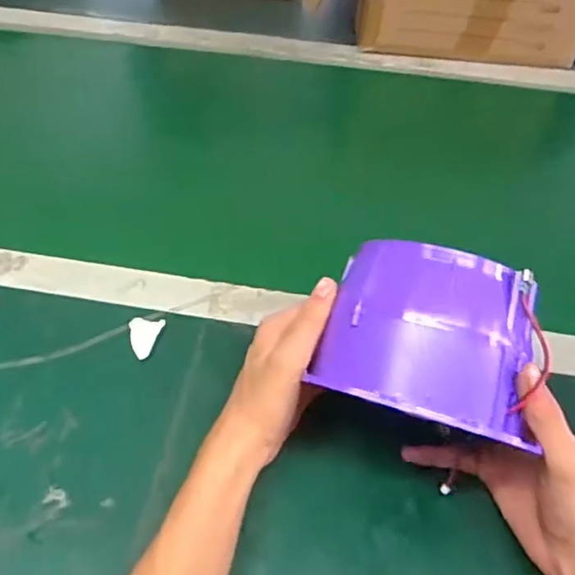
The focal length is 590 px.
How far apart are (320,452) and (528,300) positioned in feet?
0.584

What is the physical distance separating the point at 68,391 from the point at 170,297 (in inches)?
4.45

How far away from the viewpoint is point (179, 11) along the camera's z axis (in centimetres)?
87.4

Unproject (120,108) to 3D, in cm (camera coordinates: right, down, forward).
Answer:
(-28.8, -30.9, 96.5)

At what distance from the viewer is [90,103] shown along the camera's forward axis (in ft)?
3.107

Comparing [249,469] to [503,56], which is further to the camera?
[503,56]

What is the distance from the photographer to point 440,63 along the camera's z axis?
780 millimetres

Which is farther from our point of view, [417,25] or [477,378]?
[417,25]

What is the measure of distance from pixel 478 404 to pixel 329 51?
1.966ft

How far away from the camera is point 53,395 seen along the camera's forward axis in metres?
0.453

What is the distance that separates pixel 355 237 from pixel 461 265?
703mm

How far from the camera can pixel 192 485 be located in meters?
0.371

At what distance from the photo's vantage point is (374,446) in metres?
0.443

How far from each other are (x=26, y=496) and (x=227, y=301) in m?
0.208

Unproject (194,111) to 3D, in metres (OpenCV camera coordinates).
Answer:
(-0.165, -0.311, 1.001)

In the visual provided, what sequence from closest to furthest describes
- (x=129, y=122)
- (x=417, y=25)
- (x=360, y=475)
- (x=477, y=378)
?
(x=477, y=378), (x=360, y=475), (x=417, y=25), (x=129, y=122)

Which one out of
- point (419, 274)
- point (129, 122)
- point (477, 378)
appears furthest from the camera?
point (129, 122)

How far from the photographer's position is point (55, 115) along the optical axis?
0.921 metres

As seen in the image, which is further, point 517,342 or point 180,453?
point 180,453

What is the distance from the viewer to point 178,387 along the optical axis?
470 millimetres

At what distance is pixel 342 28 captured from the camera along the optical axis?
33.76 inches

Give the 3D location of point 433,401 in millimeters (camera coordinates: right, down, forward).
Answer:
(76, 59, 334)

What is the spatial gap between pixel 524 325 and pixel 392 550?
168 mm
